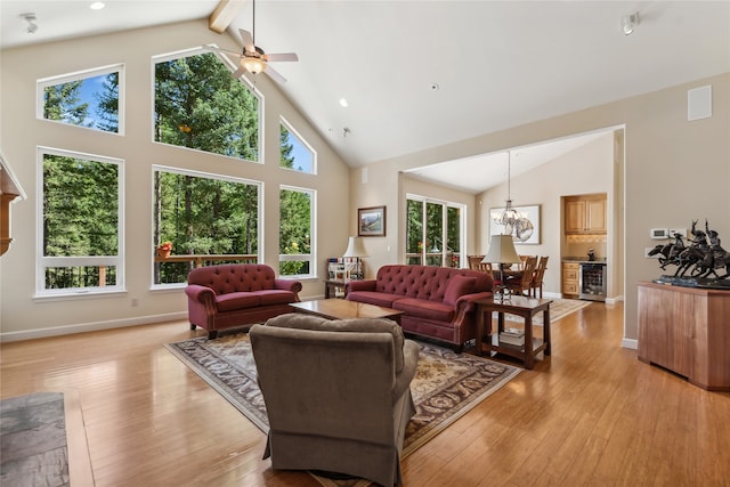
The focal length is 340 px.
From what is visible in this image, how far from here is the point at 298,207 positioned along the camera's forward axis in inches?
273

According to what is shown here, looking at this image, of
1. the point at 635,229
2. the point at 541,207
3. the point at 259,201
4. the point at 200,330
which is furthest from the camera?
the point at 541,207

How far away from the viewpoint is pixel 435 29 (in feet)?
13.6

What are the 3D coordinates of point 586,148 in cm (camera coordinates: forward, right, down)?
(754, 498, -212)

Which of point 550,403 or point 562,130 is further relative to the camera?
point 562,130

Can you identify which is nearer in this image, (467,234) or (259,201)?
(259,201)

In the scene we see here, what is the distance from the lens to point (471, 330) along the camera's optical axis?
3.83 meters

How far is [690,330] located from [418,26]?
4.31 metres

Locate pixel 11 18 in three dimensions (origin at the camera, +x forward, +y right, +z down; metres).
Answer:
(3.48, -3.65, -2.32)

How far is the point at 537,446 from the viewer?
2.02 metres

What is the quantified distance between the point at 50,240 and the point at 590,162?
981 centimetres

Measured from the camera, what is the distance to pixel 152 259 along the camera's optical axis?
505cm

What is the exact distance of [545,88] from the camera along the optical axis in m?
4.28

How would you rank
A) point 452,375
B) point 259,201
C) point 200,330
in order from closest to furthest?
point 452,375
point 200,330
point 259,201

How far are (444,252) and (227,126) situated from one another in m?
5.93

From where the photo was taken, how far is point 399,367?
1700mm

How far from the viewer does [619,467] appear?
72.2 inches

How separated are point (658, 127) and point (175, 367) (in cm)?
577

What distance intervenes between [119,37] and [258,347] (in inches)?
214

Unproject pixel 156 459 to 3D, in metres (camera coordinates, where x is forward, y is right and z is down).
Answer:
(1.91, -1.18, 1.23)

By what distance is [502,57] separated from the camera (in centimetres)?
412

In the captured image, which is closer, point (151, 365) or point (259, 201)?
point (151, 365)

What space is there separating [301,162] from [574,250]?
692 centimetres
